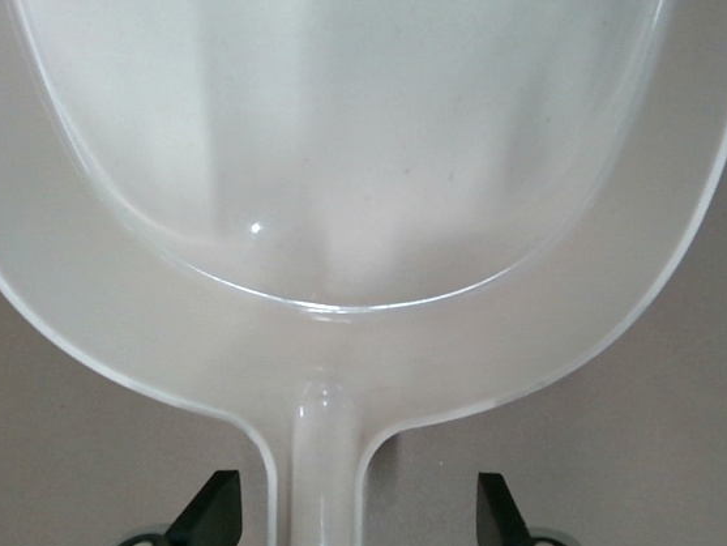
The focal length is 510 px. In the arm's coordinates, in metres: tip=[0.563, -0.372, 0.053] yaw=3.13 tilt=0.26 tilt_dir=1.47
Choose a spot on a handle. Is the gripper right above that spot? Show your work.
Handle: at (323, 497)
Where the gripper would land: (357, 508)
Gap right in the picture: about -0.011 m
Gap up in the picture: about 0.005 m
Picture right, in the arm's axes = (cos(yaw), sin(yaw)) = (cos(3.13), sin(3.13)) = (-1.000, 0.012)
Picture up, in the arm's axes = (-sin(yaw), cos(yaw)) = (-0.012, -1.000)
Move = gap right * picture right + gap up * picture up = -0.011 * (-1.000, 0.012) + 0.005 * (-0.012, -1.000) = (0.011, -0.005) m
New position = tip + move = (0.563, -0.372) + (0.011, -0.005) = (0.574, -0.377) m
Length of the move = sqrt(0.011^2 + (-0.005)^2) = 0.012 m
Lined up (within 0.02 m)? 0.012 < 0.02, so yes
